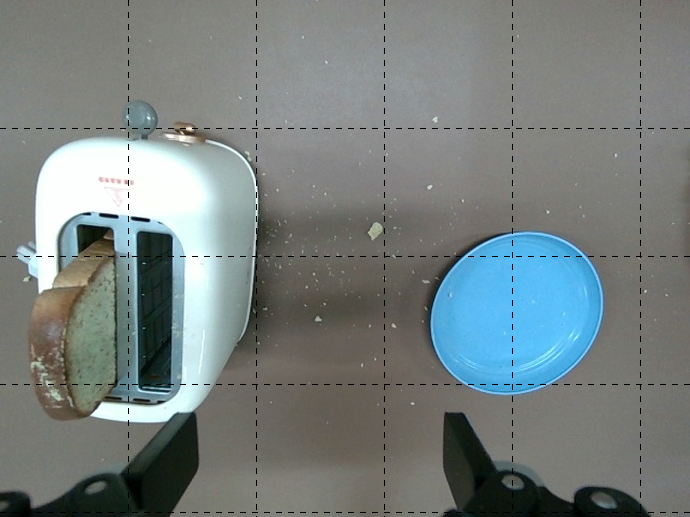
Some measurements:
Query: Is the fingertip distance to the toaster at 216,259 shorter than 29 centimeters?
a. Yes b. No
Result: a.
